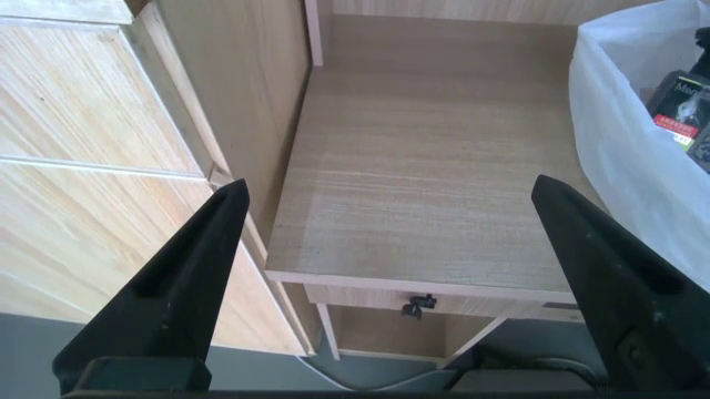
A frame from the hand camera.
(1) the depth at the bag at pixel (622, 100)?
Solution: 0.370 m
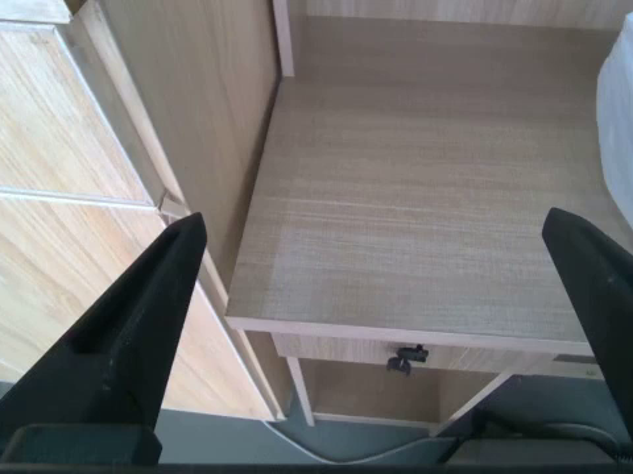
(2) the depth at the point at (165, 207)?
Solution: 0.316 m
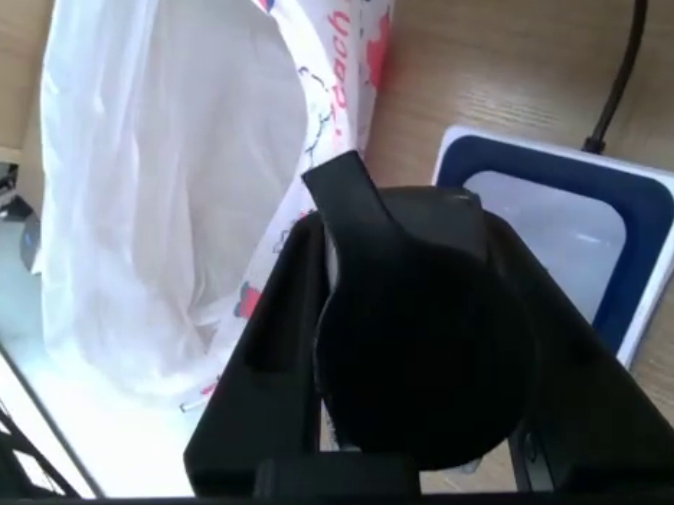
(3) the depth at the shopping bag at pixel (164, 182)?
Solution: 0.377 m
